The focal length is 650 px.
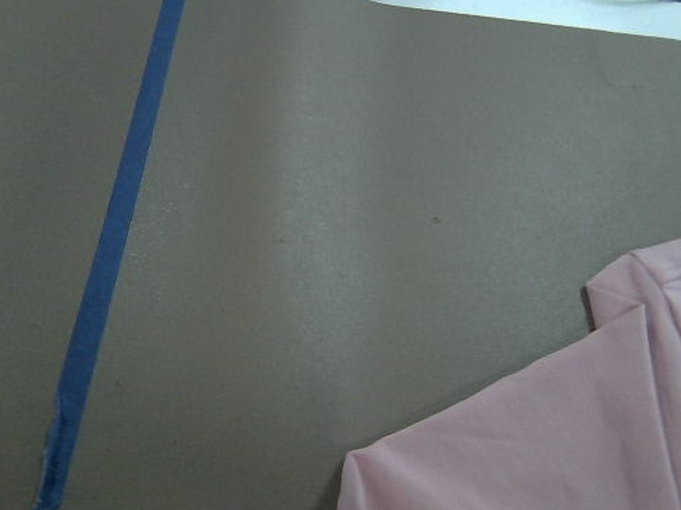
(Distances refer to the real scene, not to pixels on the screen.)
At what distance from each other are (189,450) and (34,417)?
0.167 ft

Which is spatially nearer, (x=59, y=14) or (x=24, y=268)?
(x=24, y=268)

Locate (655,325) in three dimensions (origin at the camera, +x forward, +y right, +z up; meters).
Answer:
(0.245, 0.119, -0.027)

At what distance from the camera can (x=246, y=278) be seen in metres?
0.24

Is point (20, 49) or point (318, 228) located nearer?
point (318, 228)

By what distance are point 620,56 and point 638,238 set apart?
10.1cm

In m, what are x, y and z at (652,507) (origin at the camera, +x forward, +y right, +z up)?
(0.215, 0.103, -0.083)

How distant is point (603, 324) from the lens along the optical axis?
0.798 ft

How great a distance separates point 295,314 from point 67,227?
91 millimetres

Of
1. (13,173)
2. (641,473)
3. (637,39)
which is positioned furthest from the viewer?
(637,39)

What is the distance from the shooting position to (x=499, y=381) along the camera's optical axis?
0.752ft

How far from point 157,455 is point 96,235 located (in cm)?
8.4

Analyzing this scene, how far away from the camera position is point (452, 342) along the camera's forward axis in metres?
0.23

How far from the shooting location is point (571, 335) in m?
0.24

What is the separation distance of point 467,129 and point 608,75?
0.262ft

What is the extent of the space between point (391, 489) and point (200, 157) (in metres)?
0.14

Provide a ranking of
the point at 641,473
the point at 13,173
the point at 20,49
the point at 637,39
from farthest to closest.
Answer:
the point at 637,39 → the point at 20,49 → the point at 13,173 → the point at 641,473

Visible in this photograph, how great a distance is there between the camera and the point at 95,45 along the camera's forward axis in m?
0.28

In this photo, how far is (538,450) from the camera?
0.22 metres

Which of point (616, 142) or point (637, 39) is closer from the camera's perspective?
point (616, 142)

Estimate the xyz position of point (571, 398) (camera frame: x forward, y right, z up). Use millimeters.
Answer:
(229, 81, -50)

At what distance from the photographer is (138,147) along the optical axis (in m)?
0.26

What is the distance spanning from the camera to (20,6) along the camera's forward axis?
0.937 feet
